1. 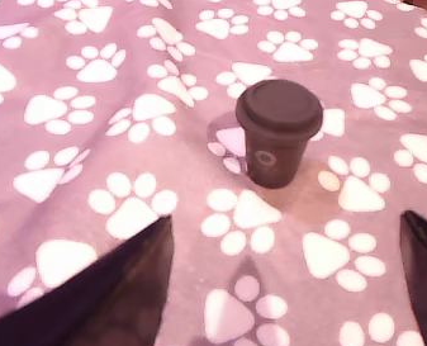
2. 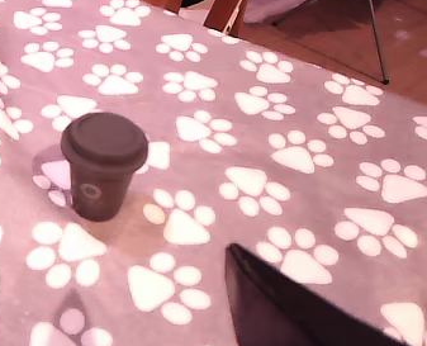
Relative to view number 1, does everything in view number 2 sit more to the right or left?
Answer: Left.
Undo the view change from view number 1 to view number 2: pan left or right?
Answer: Left.
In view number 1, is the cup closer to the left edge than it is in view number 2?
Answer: No.
